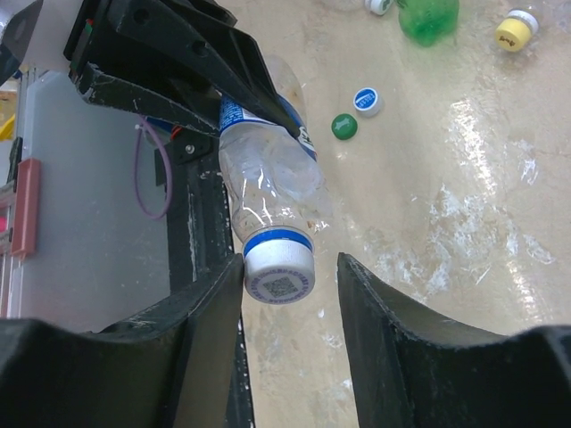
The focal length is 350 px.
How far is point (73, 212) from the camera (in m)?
0.646
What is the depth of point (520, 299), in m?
0.311
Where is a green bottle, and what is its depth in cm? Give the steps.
Position in the image: (426, 20)
Edges: (400, 23), (456, 23)
Span in the image = 456 - 400 = 56 px
Actual span ~ 5.9 cm
Depth = focal length * actual span / span in the image = 350 * 5.9 / 56 = 36.9 cm
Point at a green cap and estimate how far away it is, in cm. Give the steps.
Position in the image: (343, 125)
Edges: (334, 134), (354, 119)
Span in the image = sqrt((354 - 334)**2 + (134 - 119)**2) = 25 px
Actual span ~ 3.0 cm
Depth = focal length * actual span / span in the image = 350 * 3.0 / 25 = 42.0 cm
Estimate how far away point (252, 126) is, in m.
0.191
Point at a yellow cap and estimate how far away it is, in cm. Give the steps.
Position in the image: (514, 35)
Edges: (501, 24), (523, 46)
Span in the image = sqrt((523 - 501)**2 + (46 - 24)**2) = 31 px
Actual span ~ 2.9 cm
Depth = focal length * actual span / span in the image = 350 * 2.9 / 31 = 32.7 cm
